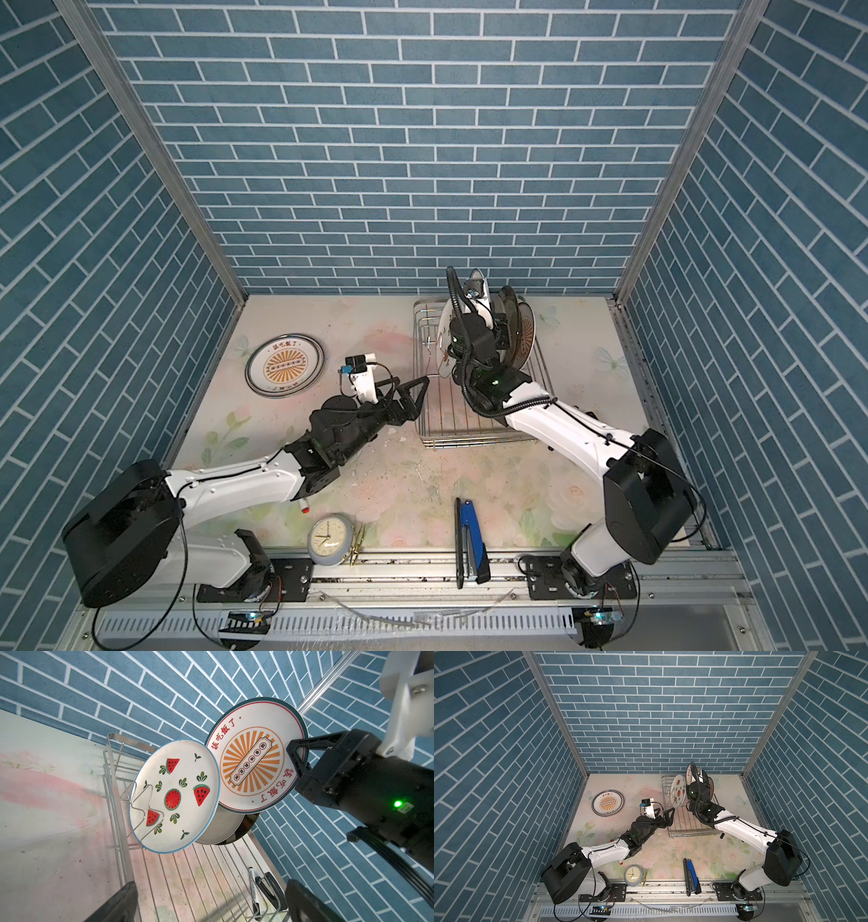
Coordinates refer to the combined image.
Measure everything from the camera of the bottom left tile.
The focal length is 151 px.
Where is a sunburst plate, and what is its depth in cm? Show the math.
Position in the image: (254, 763)
Edge pixels: (248, 700), (272, 805)
Size in pixels = √((272 - 248)² + (805 - 700)²) = 108 px
Physical size ≈ 17.5 cm
Distance from the camera = focal length · physical size / size in pixels = 151 · 17.5 / 108 = 24.5 cm
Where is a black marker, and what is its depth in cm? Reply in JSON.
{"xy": [252, 882], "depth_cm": 44.5}
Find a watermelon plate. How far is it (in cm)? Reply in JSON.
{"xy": [175, 796], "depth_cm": 28.9}
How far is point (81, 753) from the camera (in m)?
0.36
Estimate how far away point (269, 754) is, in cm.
24.6
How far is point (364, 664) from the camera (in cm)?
55.9
